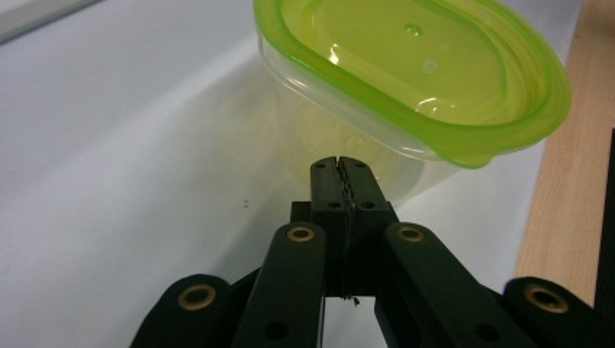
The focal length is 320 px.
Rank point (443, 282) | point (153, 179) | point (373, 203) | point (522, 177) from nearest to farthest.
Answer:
point (443, 282)
point (373, 203)
point (153, 179)
point (522, 177)

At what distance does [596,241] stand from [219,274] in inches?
7.69

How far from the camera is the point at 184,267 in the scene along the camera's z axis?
114 mm

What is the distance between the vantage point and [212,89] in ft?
0.522

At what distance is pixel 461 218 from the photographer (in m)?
0.145

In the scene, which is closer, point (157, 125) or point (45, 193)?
point (45, 193)

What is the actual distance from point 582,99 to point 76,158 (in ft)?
1.046

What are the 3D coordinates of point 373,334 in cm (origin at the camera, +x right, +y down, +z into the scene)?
(2.3, 5.7, 11.2)

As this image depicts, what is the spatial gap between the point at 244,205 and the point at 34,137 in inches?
3.61

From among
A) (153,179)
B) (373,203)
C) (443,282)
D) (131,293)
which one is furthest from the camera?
(153,179)

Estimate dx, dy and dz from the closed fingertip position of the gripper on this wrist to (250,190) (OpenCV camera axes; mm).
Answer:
(-34, 0, 21)

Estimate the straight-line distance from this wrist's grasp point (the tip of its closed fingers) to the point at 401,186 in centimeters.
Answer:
4.3

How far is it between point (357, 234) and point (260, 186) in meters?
0.068

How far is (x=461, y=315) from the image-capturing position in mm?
48

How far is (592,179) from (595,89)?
0.308 feet

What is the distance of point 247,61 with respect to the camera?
0.174m

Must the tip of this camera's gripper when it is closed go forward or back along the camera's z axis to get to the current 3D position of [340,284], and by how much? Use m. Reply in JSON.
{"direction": "back", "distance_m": 0.035}

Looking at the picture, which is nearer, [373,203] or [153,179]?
[373,203]

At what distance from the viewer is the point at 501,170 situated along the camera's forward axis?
0.164 meters

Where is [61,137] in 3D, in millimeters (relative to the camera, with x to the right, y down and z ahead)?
(-104, -16, 132)

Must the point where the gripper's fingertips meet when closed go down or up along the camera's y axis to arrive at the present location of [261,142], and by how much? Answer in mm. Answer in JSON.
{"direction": "up", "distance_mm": 22}

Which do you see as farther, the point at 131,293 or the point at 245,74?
the point at 245,74

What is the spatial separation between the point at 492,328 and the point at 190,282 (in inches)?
2.03

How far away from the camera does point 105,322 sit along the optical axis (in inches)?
3.97

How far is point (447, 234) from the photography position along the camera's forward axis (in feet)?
0.456

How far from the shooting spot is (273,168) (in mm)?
138

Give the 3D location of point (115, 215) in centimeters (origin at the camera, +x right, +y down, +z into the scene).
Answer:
(-7.3, 1.6, 11.9)
